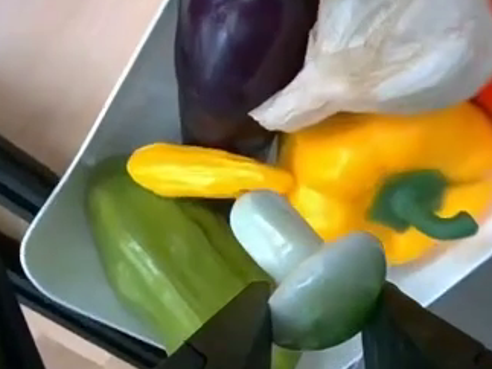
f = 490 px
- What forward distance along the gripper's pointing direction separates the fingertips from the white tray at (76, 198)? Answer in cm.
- 8.9 centimeters
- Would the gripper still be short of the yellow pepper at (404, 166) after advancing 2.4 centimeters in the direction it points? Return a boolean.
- true
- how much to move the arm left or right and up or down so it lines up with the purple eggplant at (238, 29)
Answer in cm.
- left by 1.5 centimeters, then up by 5.8 centimeters
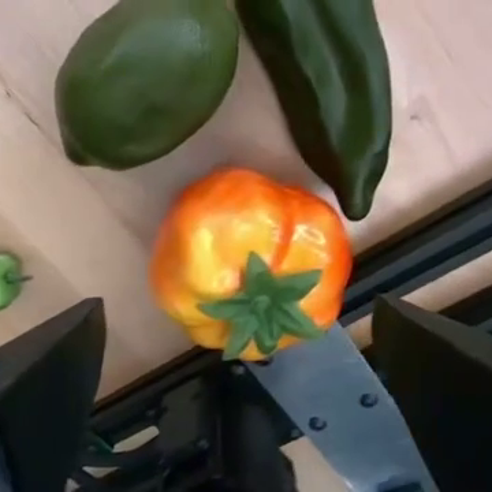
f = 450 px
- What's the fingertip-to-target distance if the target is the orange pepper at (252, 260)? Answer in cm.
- 5.2 centimeters
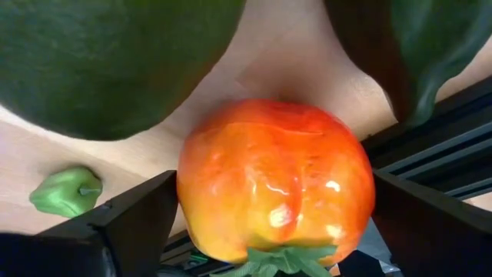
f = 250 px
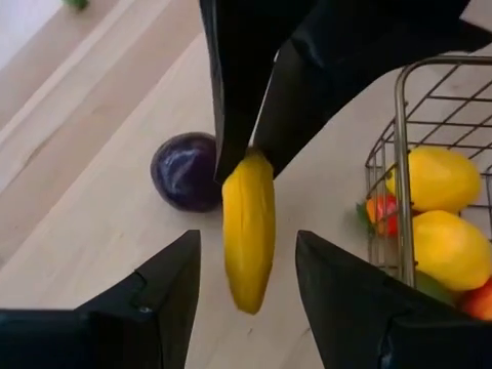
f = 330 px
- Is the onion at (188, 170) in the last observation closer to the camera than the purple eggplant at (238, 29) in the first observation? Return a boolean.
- false
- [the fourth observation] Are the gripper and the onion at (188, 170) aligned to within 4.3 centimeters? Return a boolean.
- true
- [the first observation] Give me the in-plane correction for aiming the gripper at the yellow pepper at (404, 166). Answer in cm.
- right by 3.7 centimeters, then up by 1.7 centimeters
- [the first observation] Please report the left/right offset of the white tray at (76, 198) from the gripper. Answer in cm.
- left by 8.1 centimeters
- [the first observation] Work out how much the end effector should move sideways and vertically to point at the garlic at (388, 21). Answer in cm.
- right by 2.0 centimeters, then up by 5.9 centimeters
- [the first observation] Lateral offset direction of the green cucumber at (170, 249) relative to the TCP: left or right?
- left
